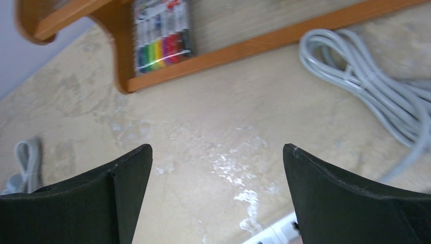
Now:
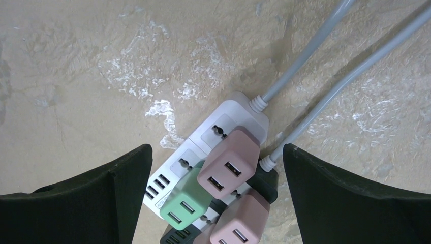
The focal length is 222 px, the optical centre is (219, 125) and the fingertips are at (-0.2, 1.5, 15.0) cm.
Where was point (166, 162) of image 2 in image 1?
[246, 242]
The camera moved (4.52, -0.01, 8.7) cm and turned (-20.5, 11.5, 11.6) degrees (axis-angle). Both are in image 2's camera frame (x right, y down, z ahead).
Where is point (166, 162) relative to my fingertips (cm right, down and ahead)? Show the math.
Same point in image 1: (246, 242)
Lens distortion: small
Corrected for the turn = (246, 242) rotated by (20.5, -11.5, -11.6) degrees = (213, 151)
Shift in x = 213 − 166 = 47 px
Pixels from centre = 213 − 219 = -6 px
Depth = (focal length × move right − pixels from centre × move ahead) / shift = (222 × 4.52 − (-6) × 8.7) / 47 = (1003.44 − (-52.2)) / 47 = 1055.64 / 47 = 22.5 cm
Right of the camera = (x − centre x) × depth / focal length = (166 − 219) × 22.5 / 222 = -5.4 cm
Down from the camera = (y − centre y) × depth / focal length = (162 − 125) × 22.5 / 222 = 3.8 cm
From the fingertips = (right, down, depth) − fingertips = (-5.4, 3.8, 22.5) − (-0.2, 1.5, 15.0) = (-5.2, 2.3, 7.5) cm
Between the fingers? no
